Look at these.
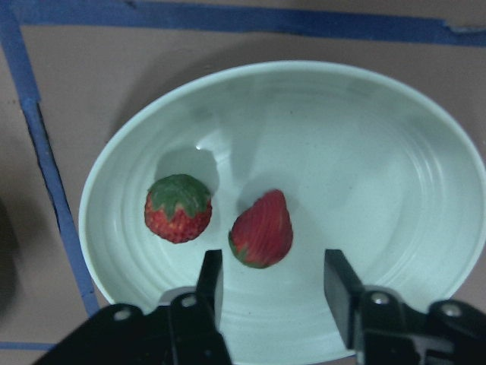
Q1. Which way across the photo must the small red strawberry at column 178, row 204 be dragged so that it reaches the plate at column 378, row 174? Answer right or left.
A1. right

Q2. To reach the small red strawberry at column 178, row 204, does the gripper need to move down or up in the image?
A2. up

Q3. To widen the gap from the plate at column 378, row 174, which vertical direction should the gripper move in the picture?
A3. down

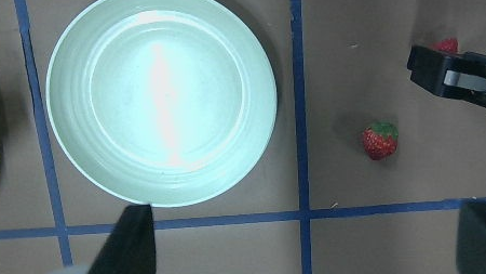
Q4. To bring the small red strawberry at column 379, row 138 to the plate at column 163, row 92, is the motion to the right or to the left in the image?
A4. left

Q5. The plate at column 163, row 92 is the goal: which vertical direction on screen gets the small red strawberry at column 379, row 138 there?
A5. up

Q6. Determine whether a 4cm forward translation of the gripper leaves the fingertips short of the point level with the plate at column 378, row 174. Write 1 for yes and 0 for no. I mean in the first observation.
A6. 0

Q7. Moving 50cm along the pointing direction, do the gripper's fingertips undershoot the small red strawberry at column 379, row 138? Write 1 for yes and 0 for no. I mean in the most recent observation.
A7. 0

